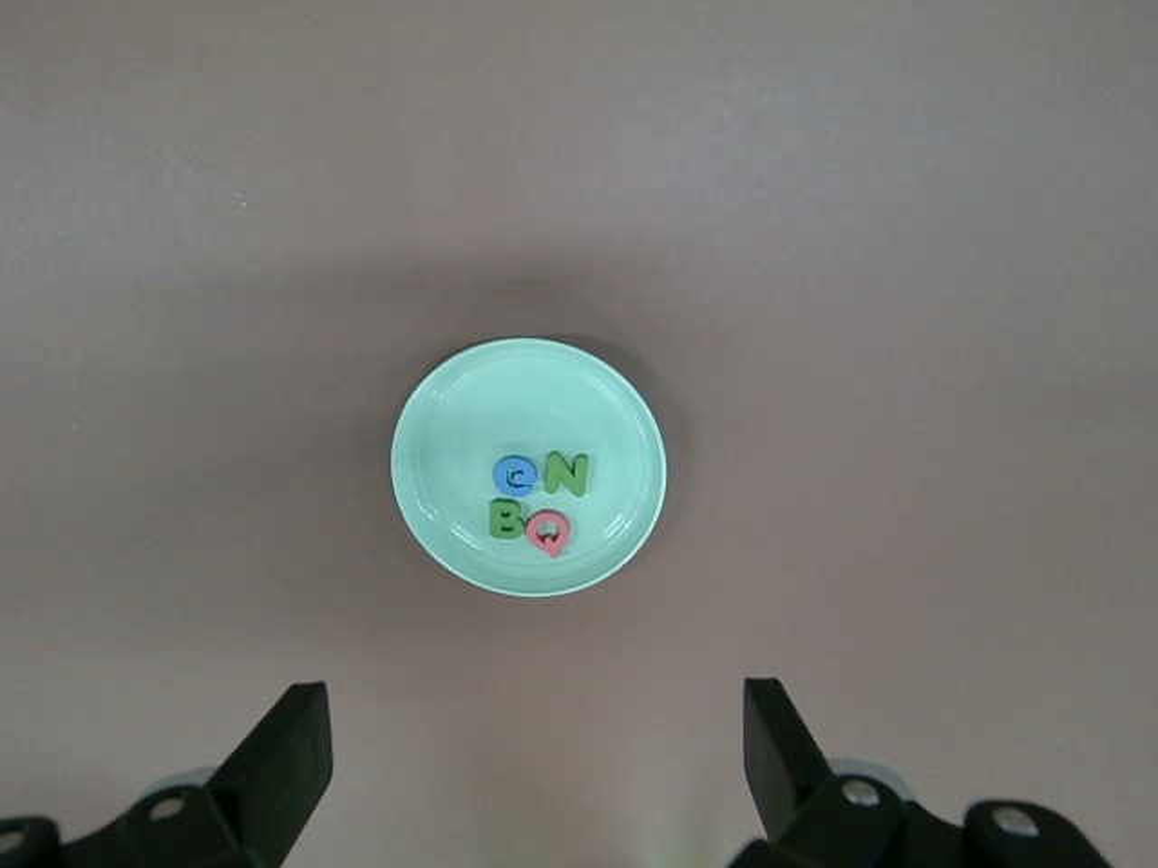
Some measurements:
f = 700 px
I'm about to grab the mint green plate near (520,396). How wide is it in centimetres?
19.7 cm.
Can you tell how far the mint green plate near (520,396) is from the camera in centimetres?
51.0 cm.
